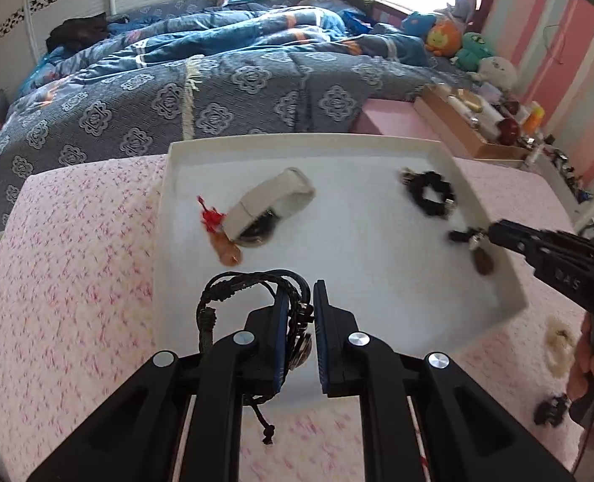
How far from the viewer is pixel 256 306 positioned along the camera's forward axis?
192 millimetres

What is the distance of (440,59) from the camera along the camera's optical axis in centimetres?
80.3

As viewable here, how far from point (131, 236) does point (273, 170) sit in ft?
0.508

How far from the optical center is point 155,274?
0.513 ft

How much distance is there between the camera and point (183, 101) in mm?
428

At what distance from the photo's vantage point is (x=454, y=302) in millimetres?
214

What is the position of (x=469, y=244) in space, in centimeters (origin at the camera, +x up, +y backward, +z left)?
(-0.7, -24.8, -19.5)

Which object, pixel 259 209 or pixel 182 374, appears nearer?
pixel 182 374

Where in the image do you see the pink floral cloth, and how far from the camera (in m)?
(82, 277), 0.175 m

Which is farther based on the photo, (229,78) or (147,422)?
(229,78)

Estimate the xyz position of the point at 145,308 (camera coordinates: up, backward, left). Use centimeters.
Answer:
(-5.5, -17.6, 12.0)

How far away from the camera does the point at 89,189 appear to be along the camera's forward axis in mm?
219

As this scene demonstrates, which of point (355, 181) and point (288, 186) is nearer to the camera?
point (288, 186)

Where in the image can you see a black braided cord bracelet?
[242,290]

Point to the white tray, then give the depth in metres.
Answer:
(507, 290), 0.213 metres

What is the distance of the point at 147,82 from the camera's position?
1.287 ft

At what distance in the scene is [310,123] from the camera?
55.3 cm

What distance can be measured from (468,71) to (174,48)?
1191 millimetres

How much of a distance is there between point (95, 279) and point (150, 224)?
0.075 meters

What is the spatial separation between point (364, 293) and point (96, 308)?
229 millimetres
